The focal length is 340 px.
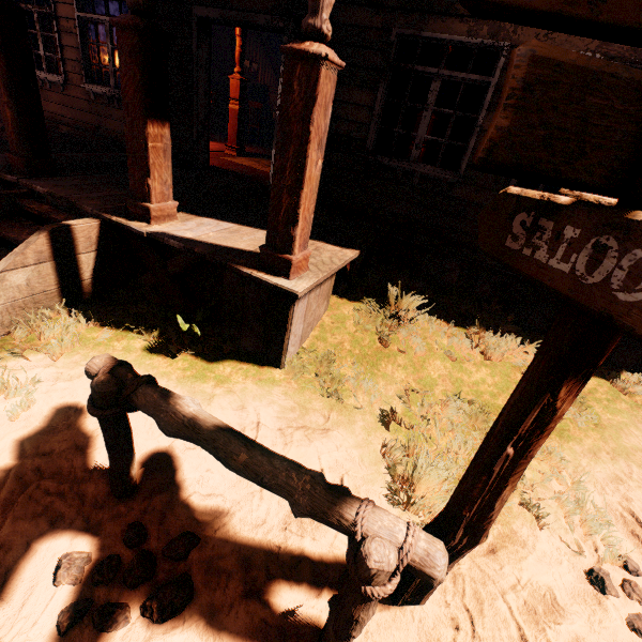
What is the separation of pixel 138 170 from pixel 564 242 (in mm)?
3614

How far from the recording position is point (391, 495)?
2513 millimetres

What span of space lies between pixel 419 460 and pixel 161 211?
3.36m

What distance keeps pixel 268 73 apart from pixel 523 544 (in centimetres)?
1673

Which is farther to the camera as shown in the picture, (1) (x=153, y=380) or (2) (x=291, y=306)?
(2) (x=291, y=306)

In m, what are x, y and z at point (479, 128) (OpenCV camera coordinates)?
(2.01, -2.43, 4.24)

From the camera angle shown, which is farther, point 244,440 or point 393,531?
point 244,440

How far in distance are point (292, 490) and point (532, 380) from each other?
106cm

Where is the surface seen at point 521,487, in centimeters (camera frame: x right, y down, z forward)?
(162, 134, 279)

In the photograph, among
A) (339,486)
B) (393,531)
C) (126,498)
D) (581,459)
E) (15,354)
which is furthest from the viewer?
(581,459)

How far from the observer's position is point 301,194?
2684 millimetres

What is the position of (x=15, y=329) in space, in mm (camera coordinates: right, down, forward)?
(-2816, 71, 3189)

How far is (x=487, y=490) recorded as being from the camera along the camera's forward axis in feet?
4.57

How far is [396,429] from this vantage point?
284 centimetres

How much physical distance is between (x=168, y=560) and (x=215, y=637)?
0.47 m

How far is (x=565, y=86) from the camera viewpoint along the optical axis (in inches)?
30.7

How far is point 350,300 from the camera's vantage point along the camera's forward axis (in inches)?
173

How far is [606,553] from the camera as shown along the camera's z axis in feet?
7.82

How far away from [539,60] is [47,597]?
2.87 meters

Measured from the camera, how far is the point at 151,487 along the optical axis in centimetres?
229

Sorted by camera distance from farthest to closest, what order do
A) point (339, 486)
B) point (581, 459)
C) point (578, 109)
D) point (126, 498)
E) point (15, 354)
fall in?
1. point (581, 459)
2. point (15, 354)
3. point (126, 498)
4. point (339, 486)
5. point (578, 109)

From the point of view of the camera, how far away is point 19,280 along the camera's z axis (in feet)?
10.3

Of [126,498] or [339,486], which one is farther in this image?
[126,498]
